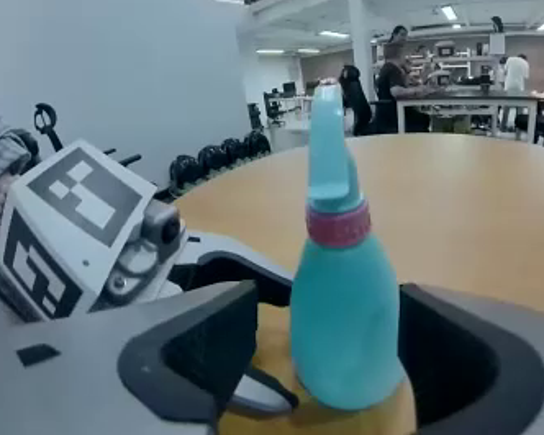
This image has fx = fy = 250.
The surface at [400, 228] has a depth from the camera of 34.3 centimetres.
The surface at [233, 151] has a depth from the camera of 327.3 centimetres.
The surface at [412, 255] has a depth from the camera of 28.8 centimetres.
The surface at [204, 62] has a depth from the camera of 288.5 centimetres.
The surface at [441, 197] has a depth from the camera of 38.3 centimetres.
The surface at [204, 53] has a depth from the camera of 284.3 centimetres.
